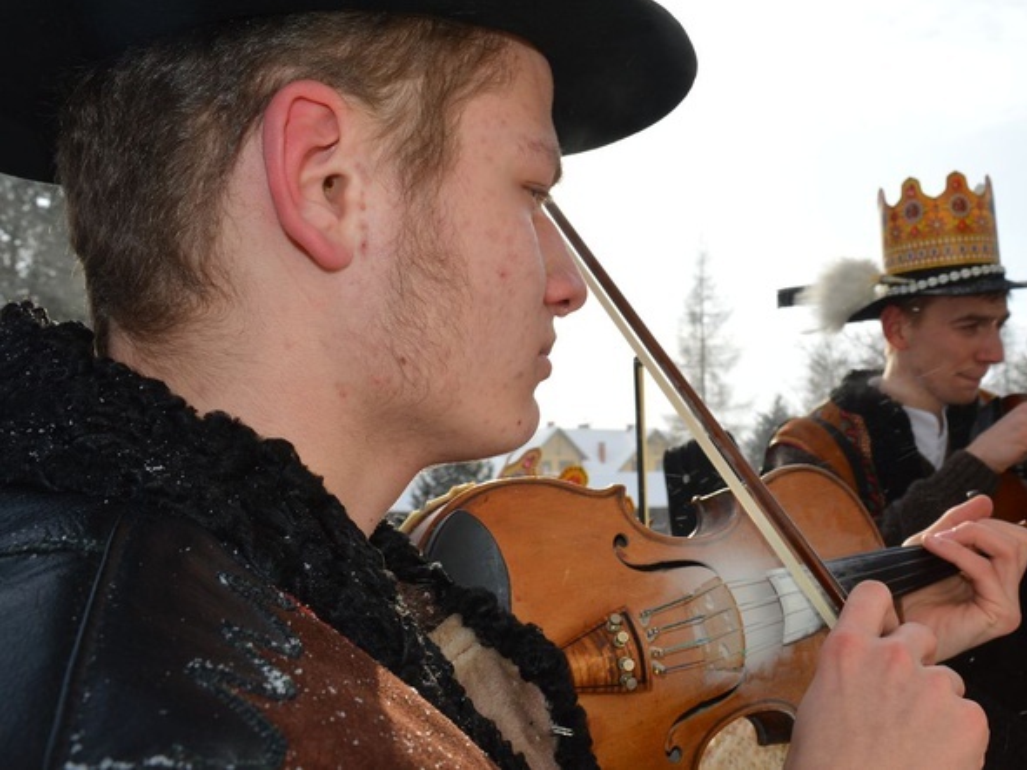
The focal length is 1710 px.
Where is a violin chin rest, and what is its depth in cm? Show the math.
Position in the image: (470, 556)
Opposite edges: (439, 525), (510, 608)
Apparent size = sqrt((510 - 439)^2 + (608 - 525)^2) = 109 px
Physical size ≈ 10.1 cm
Depth = focal length * physical size / apparent size = 1710 * 10.1 / 109 = 158.4 cm
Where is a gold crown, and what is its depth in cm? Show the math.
Position in the image: (940, 229)
Opposite edges: (881, 236), (996, 222)
Apparent size = sqrt((996 - 881)^2 + (236 - 222)^2) = 116 px
Physical size ≈ 17.9 cm
Depth = focal length * physical size / apparent size = 1710 * 17.9 / 116 = 263.9 cm
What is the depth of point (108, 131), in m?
1.350
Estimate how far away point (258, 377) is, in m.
1.309
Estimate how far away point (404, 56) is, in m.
1.365
